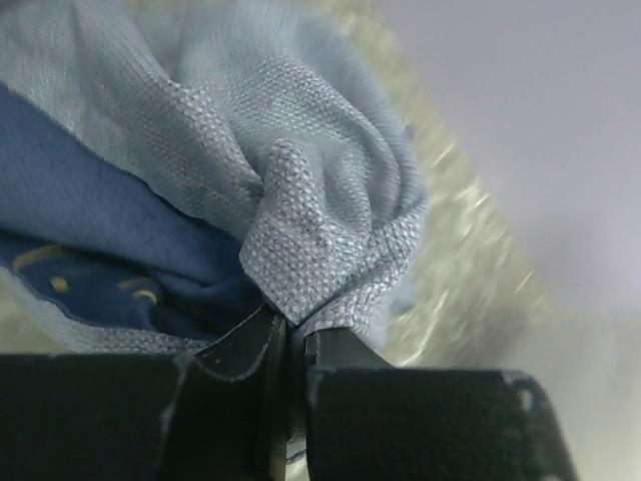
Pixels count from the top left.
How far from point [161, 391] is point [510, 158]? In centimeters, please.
56.8 cm.
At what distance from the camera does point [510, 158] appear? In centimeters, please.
52.0 cm.
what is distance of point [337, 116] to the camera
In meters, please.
0.175 m.
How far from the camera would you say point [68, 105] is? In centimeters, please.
18.6 cm.
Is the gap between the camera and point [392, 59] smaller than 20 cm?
No.
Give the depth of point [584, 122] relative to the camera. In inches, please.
17.0 in.
